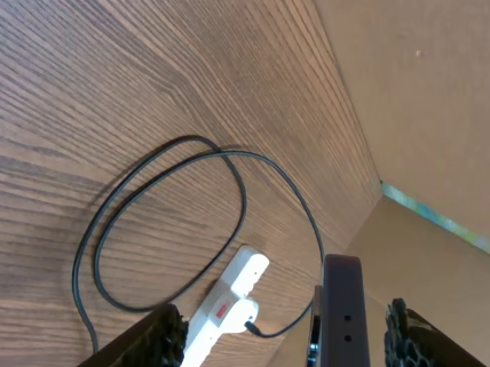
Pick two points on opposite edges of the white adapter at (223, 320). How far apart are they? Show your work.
Physical size: about 6.3 cm
Edges: (201, 305), (241, 332)
Size in pixels = sqrt((241 - 201)^2 + (332 - 305)^2) = 48 px
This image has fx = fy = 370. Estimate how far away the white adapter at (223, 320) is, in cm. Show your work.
Distance = focal length * physical size / size in pixels = 370 * 6.3 / 48 = 48.6 cm
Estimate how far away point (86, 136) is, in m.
0.27
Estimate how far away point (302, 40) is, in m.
0.39
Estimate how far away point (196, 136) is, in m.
0.35
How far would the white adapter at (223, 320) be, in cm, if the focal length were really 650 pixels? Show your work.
Distance = focal length * physical size / size in pixels = 650 * 6.3 / 48 = 85.3 cm
